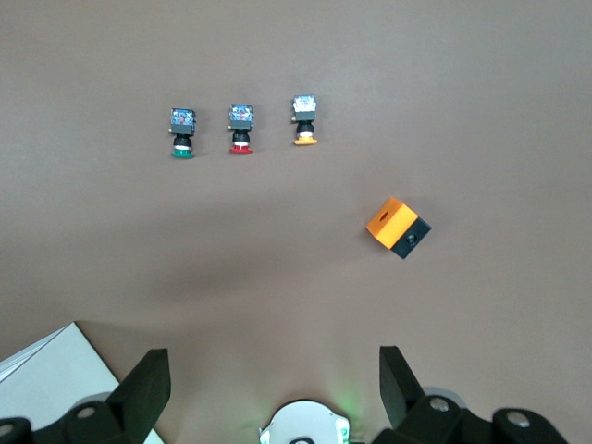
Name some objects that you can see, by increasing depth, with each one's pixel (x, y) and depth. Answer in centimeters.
- orange and black block: [396, 226], 57.9 cm
- white box: [61, 371], 59.7 cm

